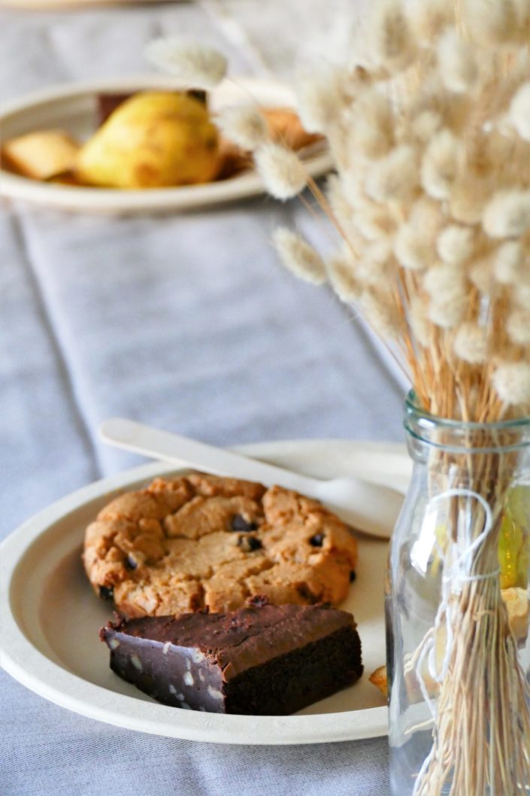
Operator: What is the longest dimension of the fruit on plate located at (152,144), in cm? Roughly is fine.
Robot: 9
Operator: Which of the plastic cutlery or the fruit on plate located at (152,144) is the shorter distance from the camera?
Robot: plastic cutlery
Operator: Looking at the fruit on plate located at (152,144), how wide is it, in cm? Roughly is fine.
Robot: 6
